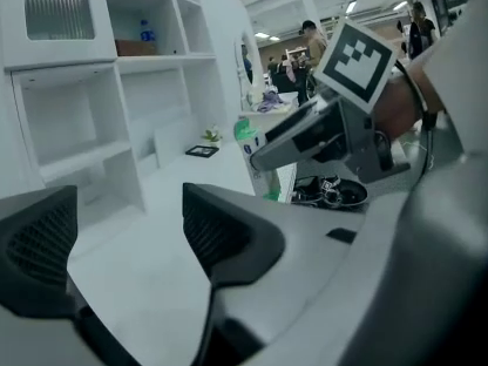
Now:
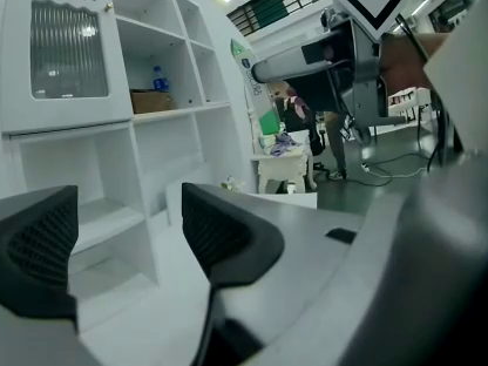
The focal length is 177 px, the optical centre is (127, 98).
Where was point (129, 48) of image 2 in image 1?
[117, 3]
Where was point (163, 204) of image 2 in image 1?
[152, 149]
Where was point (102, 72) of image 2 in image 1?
[88, 18]
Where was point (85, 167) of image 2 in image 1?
[78, 113]
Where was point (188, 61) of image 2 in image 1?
[173, 14]
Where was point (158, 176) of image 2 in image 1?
[146, 123]
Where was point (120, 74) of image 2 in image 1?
[104, 20]
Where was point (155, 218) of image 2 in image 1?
[143, 161]
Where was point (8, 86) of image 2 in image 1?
[8, 30]
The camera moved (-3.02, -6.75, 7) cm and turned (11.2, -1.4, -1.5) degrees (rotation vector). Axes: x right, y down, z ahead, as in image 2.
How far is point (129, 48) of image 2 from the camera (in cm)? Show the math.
Match in image 1: (117, 3)
Lens distortion: too large to triangulate
Depth by eye: about 76.7 cm
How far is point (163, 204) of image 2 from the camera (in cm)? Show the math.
Match in image 1: (152, 149)
Lens distortion: too large to triangulate
Depth by eye: about 80.4 cm
